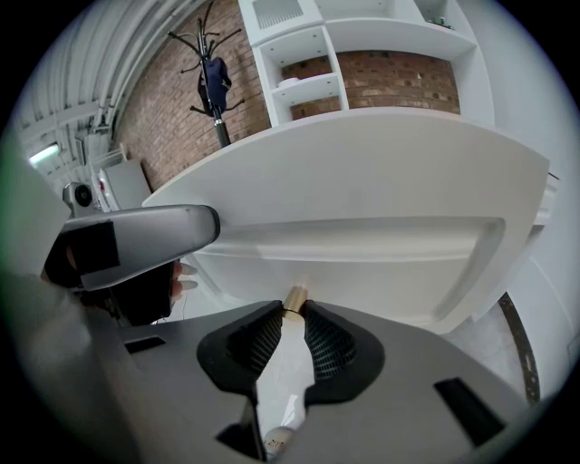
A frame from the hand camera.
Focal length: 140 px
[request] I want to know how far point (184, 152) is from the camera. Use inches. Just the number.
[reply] 39.5
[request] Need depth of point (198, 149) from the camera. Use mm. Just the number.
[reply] 952
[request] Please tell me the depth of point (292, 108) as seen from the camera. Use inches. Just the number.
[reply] 24.8
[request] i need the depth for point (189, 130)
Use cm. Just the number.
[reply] 86.9
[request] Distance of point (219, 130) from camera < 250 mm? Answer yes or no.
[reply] no
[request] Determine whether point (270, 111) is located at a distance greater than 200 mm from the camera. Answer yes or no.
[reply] yes
